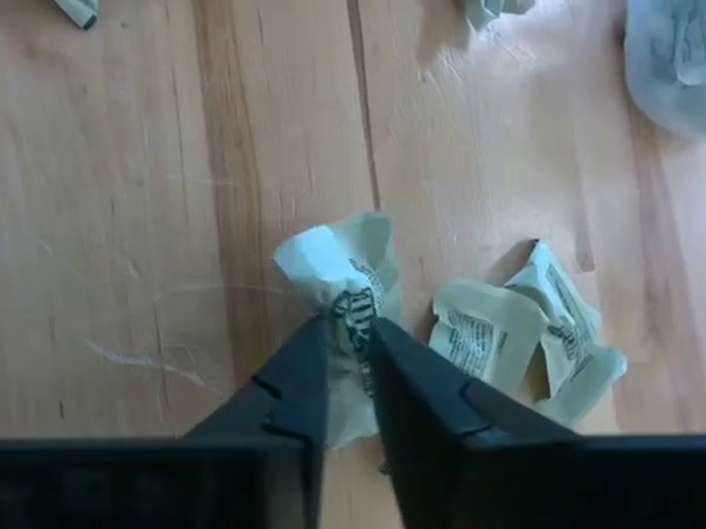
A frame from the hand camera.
Operator: Report the depth value at pixel (584, 156). Report lengths in m.
Robot: Depth: 0.176 metres.
Operator: Which one is farther, camera-wise: pixel (227, 462) or pixel (446, 88)?
Robot: Looks like pixel (446, 88).
Operator: how much behind pixel (165, 90) is pixel (499, 382)
Report lengths in m.
Robot: Estimated 0.038 metres.
Operator: For this photo, is pixel (453, 231) or pixel (69, 191) closer to the camera?
Robot: Pixel (69, 191) is the nearer one.
Operator: Pixel (165, 90) and pixel (499, 382): distance, in m?
Robot: Approximately 0.118 metres.
